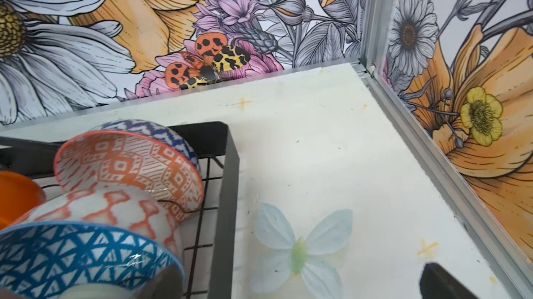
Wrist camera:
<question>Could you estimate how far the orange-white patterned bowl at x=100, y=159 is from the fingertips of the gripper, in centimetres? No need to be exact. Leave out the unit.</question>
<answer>24</answer>
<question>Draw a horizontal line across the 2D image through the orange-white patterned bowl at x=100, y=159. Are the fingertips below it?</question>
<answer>yes</answer>
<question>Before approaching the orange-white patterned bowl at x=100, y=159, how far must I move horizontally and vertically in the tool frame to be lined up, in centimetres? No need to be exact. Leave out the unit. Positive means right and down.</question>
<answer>-19, 3</answer>
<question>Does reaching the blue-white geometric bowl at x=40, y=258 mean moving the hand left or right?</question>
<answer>left</answer>
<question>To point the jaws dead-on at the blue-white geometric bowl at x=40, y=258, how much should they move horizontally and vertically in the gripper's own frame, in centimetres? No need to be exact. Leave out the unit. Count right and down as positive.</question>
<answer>-19, 7</answer>
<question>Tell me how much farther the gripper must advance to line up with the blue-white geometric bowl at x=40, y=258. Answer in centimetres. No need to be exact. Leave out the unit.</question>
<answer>6</answer>
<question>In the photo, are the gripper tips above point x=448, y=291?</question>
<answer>yes</answer>
